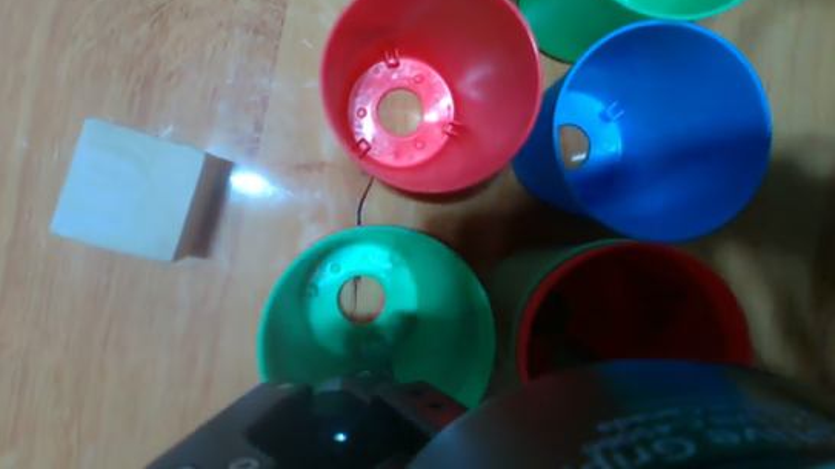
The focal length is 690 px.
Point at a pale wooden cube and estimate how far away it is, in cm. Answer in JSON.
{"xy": [139, 189], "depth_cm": 27.1}
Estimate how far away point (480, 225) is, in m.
0.331
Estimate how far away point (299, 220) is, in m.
0.327
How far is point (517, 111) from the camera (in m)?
0.257
